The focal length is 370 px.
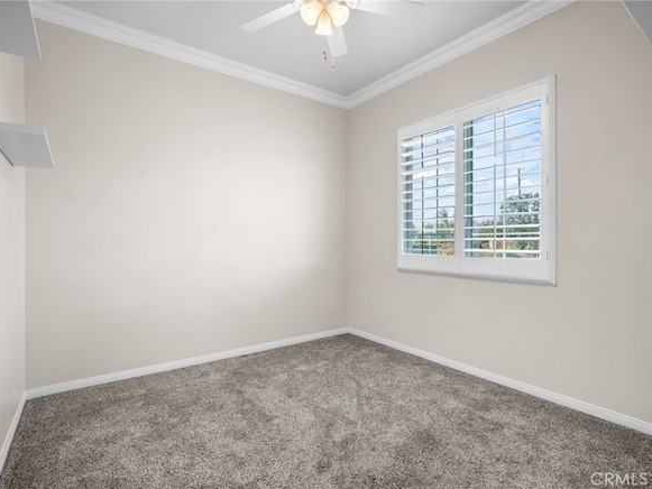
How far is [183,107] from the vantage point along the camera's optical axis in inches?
124

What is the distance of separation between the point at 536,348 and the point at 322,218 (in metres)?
2.37

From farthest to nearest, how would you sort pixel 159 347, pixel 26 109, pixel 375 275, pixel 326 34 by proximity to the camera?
pixel 375 275, pixel 159 347, pixel 26 109, pixel 326 34

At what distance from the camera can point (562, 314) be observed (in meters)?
2.34

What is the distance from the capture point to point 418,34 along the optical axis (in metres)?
2.82

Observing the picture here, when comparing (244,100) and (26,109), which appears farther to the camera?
(244,100)

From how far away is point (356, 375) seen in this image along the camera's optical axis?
294cm

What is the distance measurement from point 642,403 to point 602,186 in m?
1.25

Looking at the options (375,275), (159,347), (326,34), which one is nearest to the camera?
(326,34)

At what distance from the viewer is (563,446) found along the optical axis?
73.8 inches

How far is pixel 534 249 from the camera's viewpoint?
2.47m

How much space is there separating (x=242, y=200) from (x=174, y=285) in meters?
0.97

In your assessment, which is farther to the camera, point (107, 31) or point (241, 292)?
point (241, 292)

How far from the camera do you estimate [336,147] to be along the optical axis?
4143 mm

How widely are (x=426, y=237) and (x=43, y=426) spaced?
9.74 ft

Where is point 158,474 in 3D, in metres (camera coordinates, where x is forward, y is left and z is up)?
(1.73, 0.77, -1.06)

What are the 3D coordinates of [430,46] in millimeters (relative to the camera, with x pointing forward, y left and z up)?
(3006, -859, 1625)

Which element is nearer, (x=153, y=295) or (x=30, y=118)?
(x=30, y=118)

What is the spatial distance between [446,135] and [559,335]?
1.76m

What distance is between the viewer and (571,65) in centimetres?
228

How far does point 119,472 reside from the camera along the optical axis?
175 cm

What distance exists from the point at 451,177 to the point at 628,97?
1.23 m

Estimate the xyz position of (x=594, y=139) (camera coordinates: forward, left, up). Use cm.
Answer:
(218, -162, 63)
